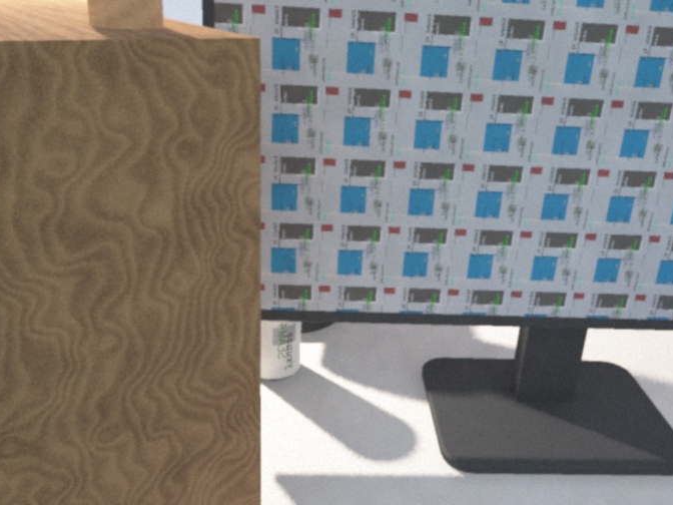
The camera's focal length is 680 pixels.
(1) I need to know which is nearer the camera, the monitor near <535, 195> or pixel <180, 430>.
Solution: pixel <180, 430>
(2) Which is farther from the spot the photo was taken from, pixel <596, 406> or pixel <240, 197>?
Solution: pixel <596, 406>
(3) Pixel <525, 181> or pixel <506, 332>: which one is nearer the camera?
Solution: pixel <525, 181>
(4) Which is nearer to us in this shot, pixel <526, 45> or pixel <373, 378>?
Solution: pixel <526, 45>
